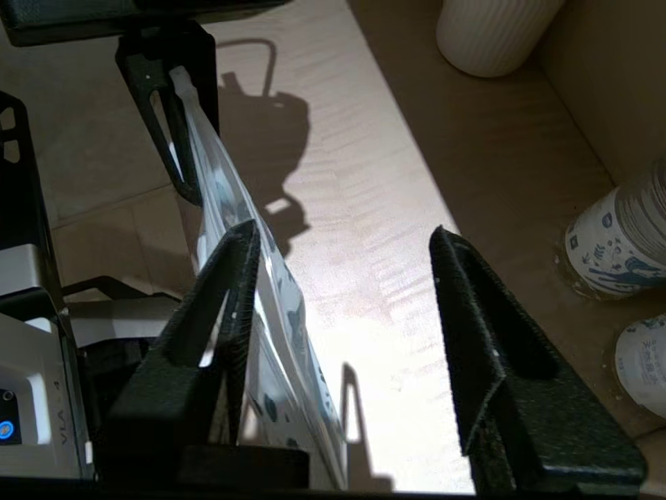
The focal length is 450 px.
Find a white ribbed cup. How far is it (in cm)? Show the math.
Position in the image: (494, 31)
Endpoints: (436, 39), (540, 39)
Size in the image = 540 - 436 = 104 px
Actual size ~ 8.7 cm
Distance from the camera = focal length * actual size / size in the image = 450 * 8.7 / 104 = 37.6 cm
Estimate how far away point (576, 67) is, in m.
0.386
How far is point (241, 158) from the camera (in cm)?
37.5
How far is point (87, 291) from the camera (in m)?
0.868
